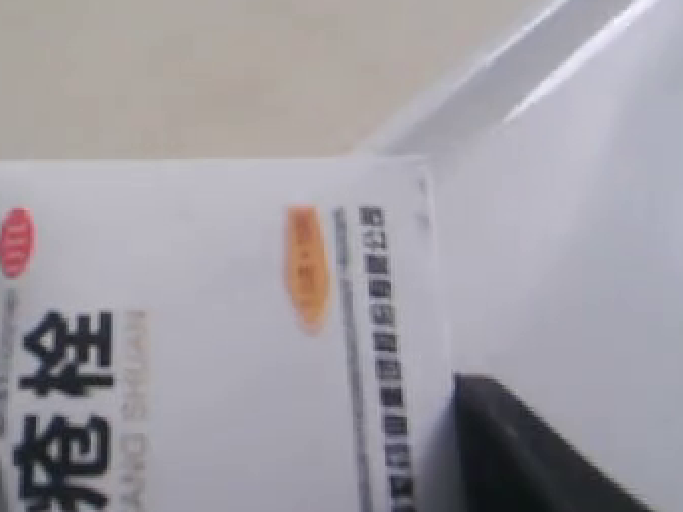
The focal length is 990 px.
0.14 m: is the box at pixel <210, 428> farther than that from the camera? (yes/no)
no
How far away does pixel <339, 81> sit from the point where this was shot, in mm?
Looks like 269 mm.
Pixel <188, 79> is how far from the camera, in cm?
It's 26.3 cm away.
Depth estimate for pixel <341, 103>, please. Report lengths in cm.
26.4 cm.
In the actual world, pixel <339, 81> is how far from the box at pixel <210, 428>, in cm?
About 18.1 cm.
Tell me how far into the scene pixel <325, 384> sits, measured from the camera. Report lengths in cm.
10.5 cm from the camera.
